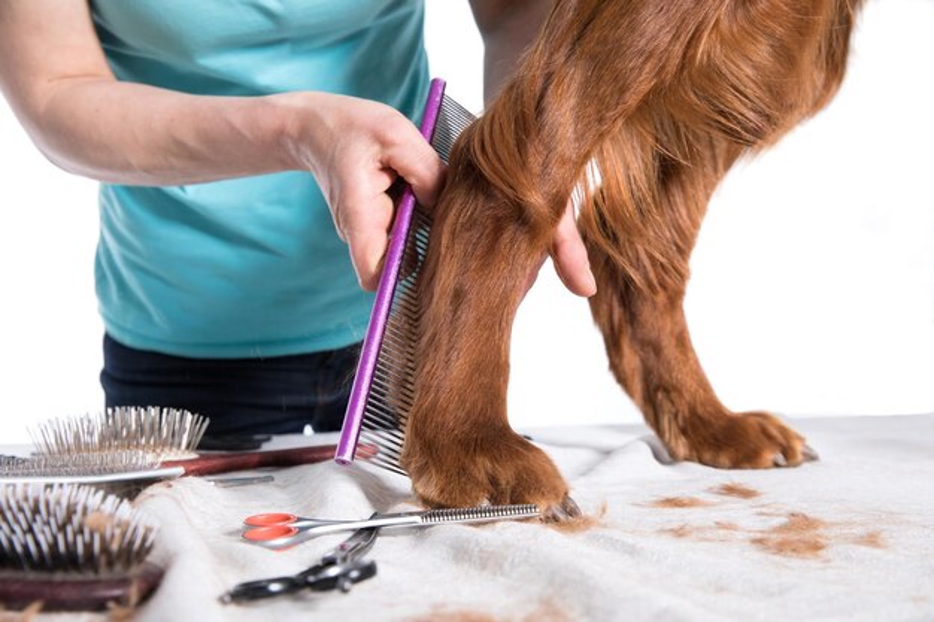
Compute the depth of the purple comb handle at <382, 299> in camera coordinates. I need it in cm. 87.4 centimeters
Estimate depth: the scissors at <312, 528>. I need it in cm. 79.4 centimeters
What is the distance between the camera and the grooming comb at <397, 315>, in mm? 908 millimeters
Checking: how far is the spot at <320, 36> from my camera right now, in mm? 1152 millimeters
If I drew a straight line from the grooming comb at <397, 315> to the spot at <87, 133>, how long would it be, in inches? 10.4 inches
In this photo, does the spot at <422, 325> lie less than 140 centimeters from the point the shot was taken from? yes
